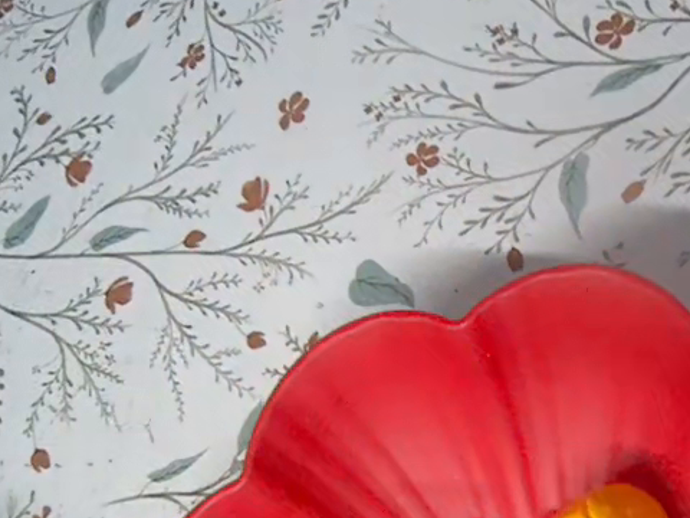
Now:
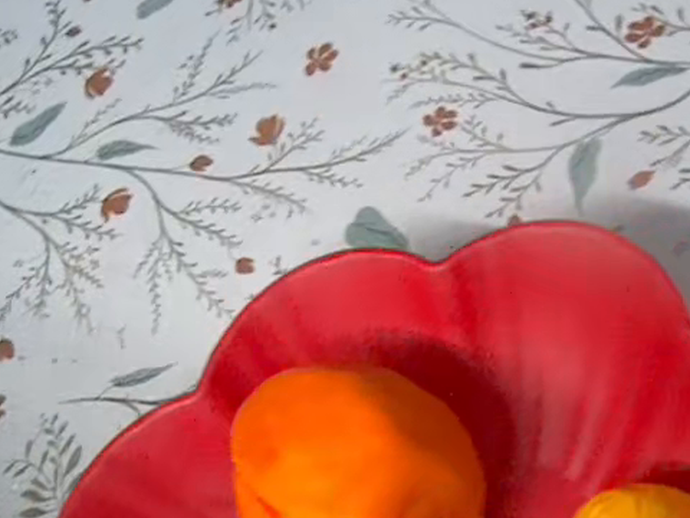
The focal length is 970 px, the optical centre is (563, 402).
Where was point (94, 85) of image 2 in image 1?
[74, 172]
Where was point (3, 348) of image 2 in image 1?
[38, 458]
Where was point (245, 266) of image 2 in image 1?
[256, 341]
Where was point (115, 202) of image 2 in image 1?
[118, 292]
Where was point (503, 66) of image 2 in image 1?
[477, 90]
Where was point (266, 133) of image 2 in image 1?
[253, 197]
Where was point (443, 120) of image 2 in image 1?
[426, 157]
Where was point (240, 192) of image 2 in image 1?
[238, 263]
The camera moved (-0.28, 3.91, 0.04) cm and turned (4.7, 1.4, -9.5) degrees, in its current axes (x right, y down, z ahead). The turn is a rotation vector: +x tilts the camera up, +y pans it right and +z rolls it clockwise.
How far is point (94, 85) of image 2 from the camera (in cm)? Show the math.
Match in image 1: (74, 172)
Lens distortion: small, but non-square pixels can throw off triangulation
Depth ≈ 46.0 cm
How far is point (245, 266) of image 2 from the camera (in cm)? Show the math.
Match in image 1: (256, 341)
Lens distortion: small, but non-square pixels can throw off triangulation
Depth ≈ 39.3 cm
